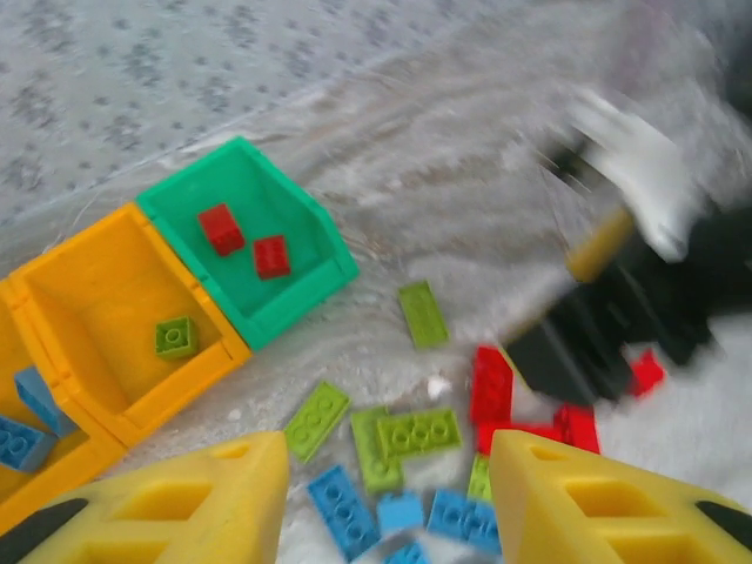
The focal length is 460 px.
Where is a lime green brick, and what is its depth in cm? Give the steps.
Pixel: (314, 422)
Opposite edges: (300, 410), (330, 432)
Span in the image = √((330 − 300)² + (432 − 410)²) = 37 px
Actual span ≈ 3.2 cm
Distance from the camera = focal length × actual span / span in the image = 460 × 3.2 / 37 = 39.8 cm
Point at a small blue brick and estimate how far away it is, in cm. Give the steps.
Pixel: (397, 514)
Opposite edges: (377, 517), (422, 506)
Span in the image = √((422 − 377)² + (517 − 506)²) = 46 px
Actual span ≈ 3.4 cm
Distance from the camera = focal length × actual span / span in the image = 460 × 3.4 / 46 = 34.0 cm
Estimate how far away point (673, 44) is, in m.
0.617
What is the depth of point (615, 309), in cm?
21.0
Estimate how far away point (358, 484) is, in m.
0.370
